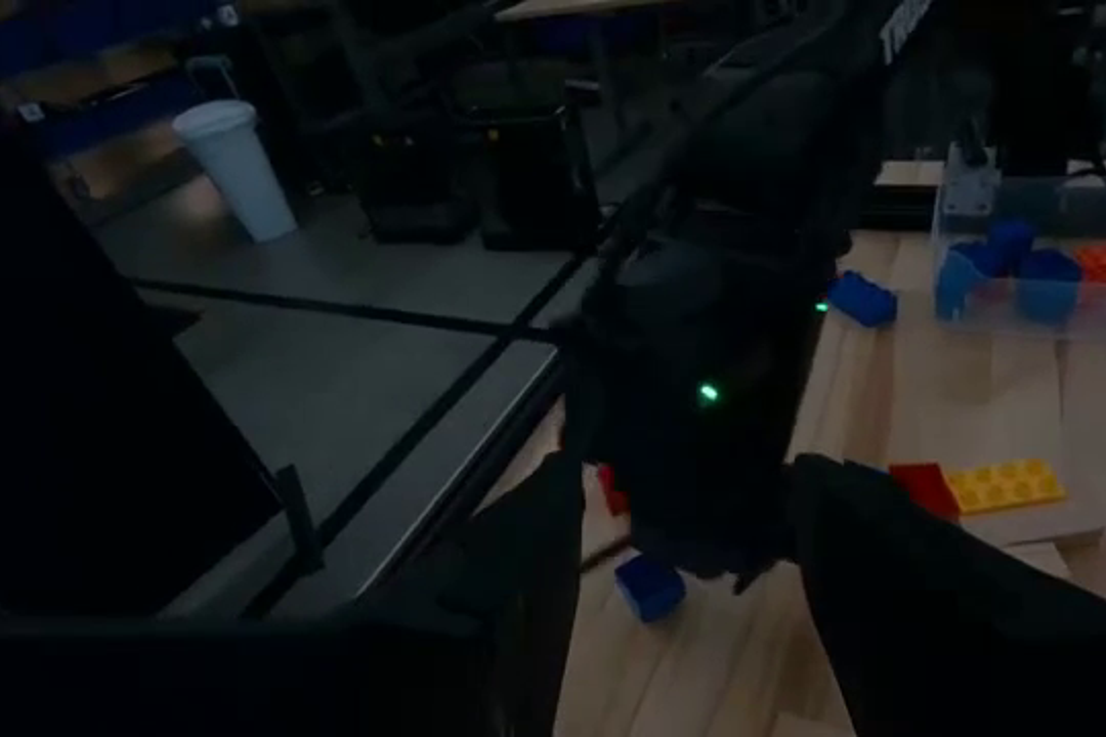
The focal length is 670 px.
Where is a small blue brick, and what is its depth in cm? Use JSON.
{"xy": [652, 584], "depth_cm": 39.9}
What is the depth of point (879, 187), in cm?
76.6
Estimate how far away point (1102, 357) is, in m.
0.512
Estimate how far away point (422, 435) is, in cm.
191.9
